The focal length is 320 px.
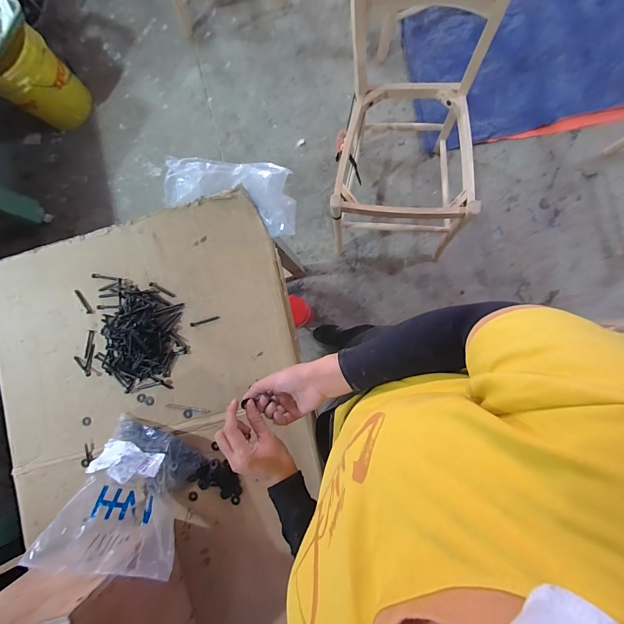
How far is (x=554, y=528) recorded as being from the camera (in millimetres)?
136

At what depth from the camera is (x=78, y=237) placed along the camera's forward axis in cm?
71.9

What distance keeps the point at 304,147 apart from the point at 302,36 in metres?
0.553

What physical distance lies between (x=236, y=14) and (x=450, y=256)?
5.353 feet

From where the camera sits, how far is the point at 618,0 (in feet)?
4.720

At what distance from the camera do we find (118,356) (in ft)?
2.261

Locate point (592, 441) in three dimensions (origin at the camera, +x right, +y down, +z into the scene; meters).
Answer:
(0.111, 0.051, 0.128)

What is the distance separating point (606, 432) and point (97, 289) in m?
0.836

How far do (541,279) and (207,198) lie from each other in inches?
53.32

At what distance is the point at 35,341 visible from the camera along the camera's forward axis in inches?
29.24

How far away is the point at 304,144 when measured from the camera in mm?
1517

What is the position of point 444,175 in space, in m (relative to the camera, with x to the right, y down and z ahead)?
(0.522, -0.540, 1.275)

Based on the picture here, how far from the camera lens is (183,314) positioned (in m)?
0.697

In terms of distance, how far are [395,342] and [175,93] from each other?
1.833 metres

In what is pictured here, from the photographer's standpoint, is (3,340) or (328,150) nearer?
(3,340)

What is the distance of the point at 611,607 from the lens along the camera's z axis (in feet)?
0.381

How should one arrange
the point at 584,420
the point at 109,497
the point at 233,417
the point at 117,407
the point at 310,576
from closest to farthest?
the point at 584,420, the point at 310,576, the point at 233,417, the point at 109,497, the point at 117,407

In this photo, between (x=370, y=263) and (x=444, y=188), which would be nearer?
(x=444, y=188)

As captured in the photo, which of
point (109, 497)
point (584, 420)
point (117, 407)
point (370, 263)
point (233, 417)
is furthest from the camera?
point (370, 263)

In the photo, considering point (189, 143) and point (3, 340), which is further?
point (189, 143)

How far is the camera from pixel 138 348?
670mm

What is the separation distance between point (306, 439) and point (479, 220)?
1.214 meters

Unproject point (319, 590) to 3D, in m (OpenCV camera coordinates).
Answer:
(0.006, 0.210, 0.243)
